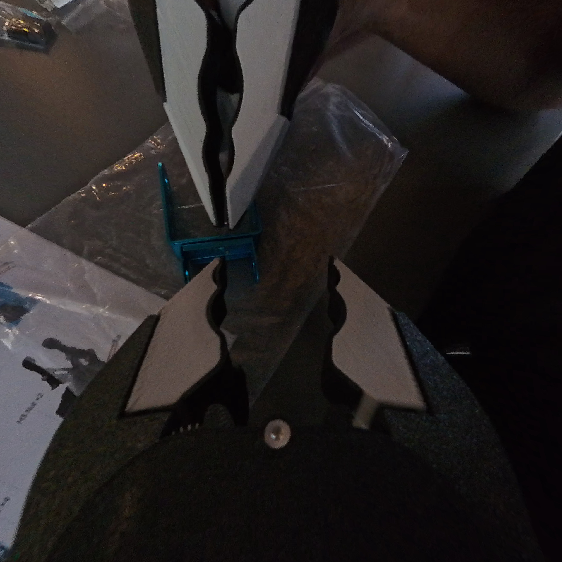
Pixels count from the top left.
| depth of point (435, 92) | 10.1 inches |
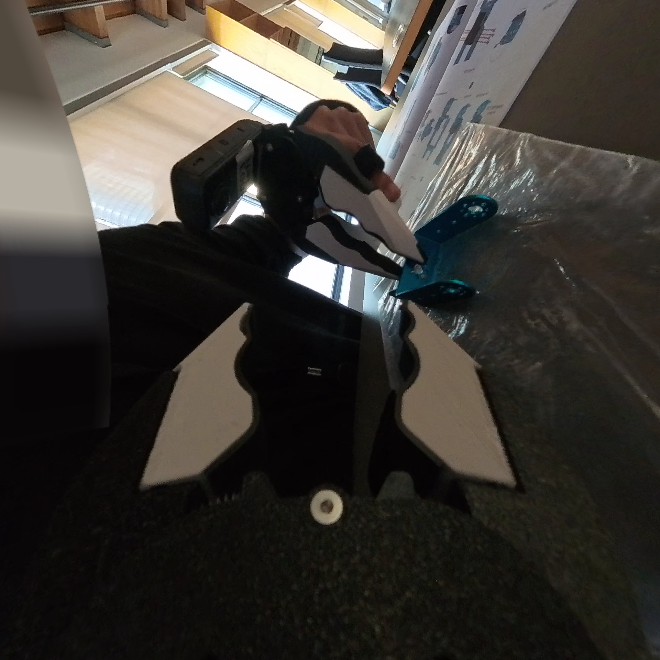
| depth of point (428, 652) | 1.4 inches |
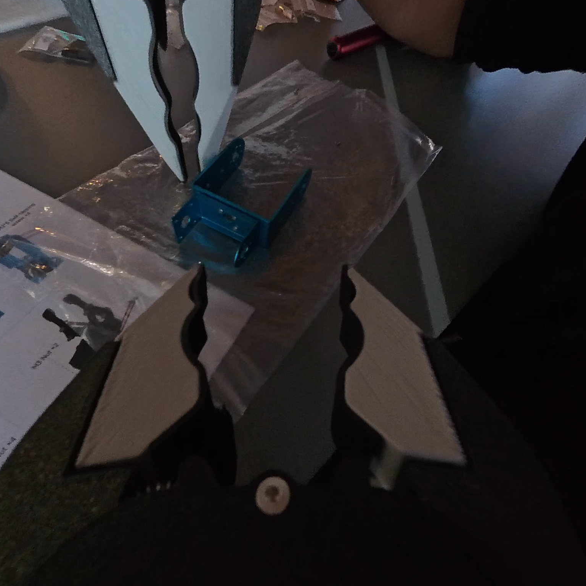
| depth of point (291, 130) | 10.3 inches |
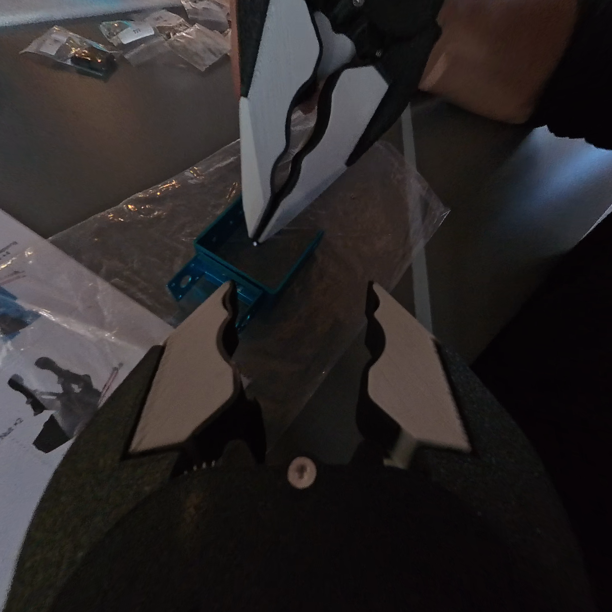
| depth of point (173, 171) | 7.5 inches |
